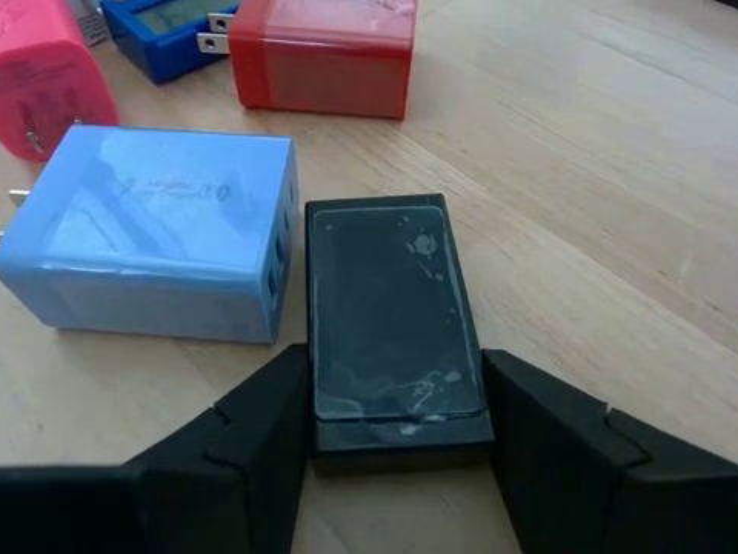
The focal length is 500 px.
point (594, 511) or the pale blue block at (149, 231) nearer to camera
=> Point (594, 511)
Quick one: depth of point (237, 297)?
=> Approximately 9.1 cm
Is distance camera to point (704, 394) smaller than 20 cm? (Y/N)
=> Y
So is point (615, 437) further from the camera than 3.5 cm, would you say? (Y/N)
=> Y
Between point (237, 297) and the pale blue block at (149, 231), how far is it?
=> Approximately 2.1 cm
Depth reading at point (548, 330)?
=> Approximately 11.3 cm
